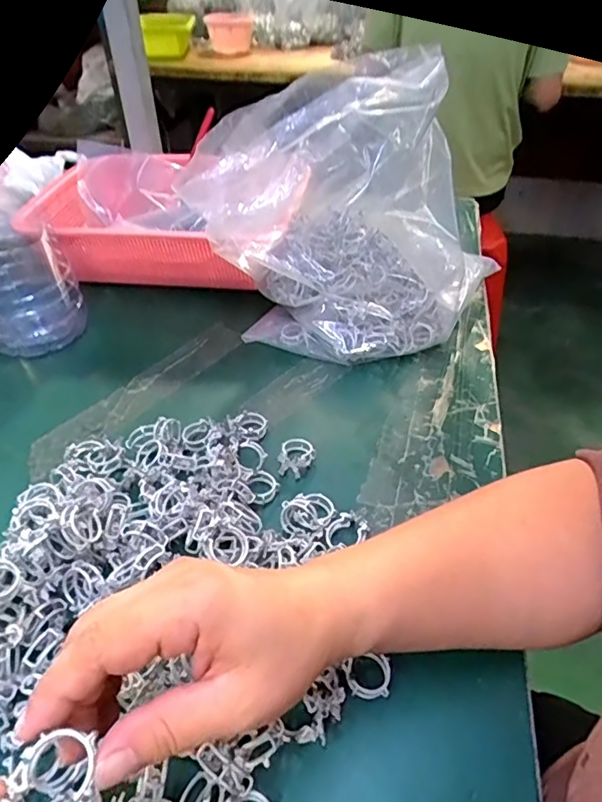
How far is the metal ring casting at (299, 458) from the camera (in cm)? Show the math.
Opposite edges: (297, 438), (297, 479)
Actual size ≈ 3.2 cm
Size in the image = 479 - 438 = 41 px
Focal length ≈ 540 px
Depth = focal length · actual size / size in the image = 540 · 3.2 / 41 = 42.1 cm
